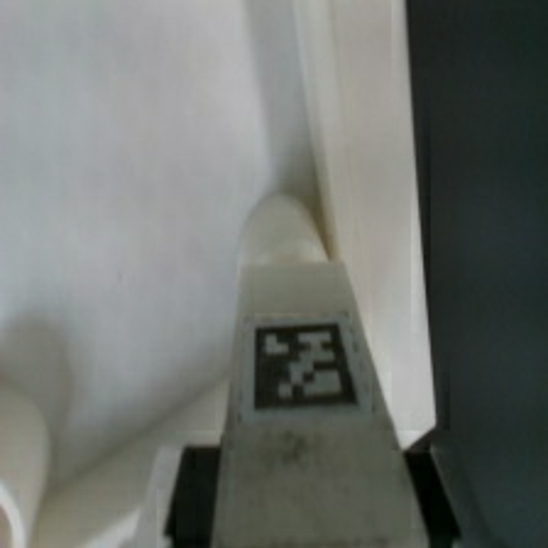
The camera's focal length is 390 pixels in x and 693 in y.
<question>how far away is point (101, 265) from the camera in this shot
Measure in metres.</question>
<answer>0.137 metres</answer>
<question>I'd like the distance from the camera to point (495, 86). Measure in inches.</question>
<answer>5.8 inches</answer>
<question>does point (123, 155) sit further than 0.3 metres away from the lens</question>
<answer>No</answer>
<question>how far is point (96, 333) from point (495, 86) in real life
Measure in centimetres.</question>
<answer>15.9 centimetres</answer>
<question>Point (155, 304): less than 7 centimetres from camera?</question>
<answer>No</answer>
